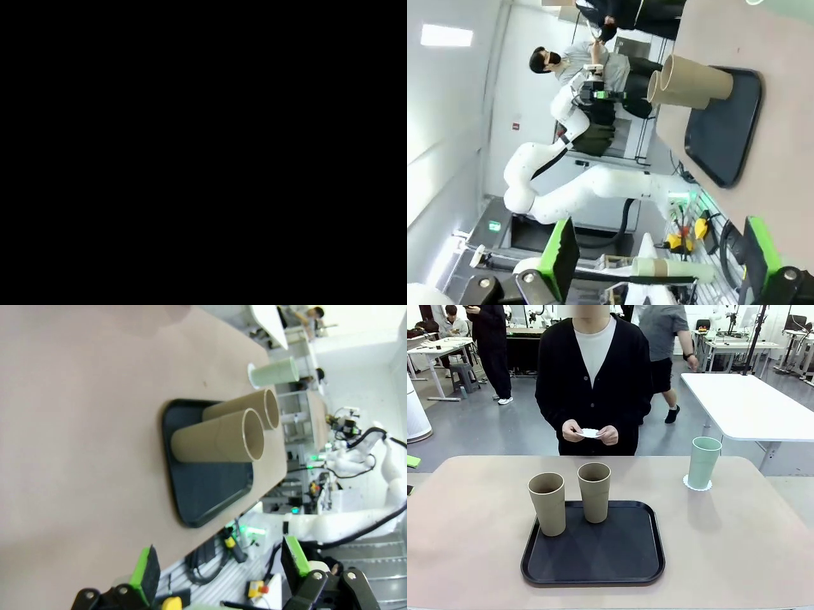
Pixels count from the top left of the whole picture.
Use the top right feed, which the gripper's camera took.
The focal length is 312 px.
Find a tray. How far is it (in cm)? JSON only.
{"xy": [727, 138], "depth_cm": 69.1}
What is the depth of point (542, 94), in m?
4.338
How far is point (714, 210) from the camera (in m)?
0.992
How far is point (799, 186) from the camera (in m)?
0.441
